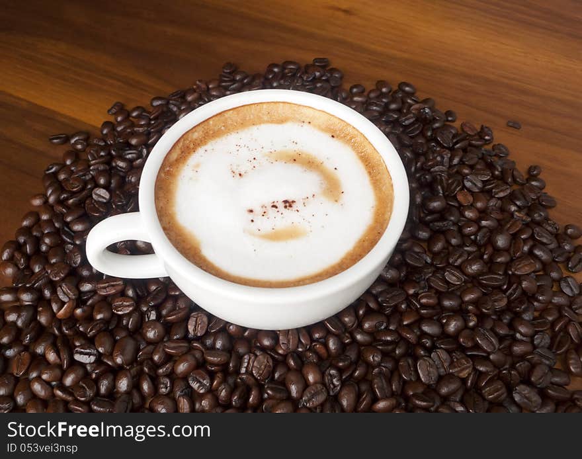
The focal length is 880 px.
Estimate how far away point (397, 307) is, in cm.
36.6
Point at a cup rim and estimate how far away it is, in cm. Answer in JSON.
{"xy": [275, 292], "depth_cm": 31.6}
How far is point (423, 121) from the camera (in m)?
0.436
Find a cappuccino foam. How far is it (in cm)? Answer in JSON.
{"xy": [272, 195], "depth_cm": 34.6}
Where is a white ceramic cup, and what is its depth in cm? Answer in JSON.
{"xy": [219, 288], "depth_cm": 31.6}
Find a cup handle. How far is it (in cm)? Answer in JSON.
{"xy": [118, 260], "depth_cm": 34.8}
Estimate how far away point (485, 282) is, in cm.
37.2
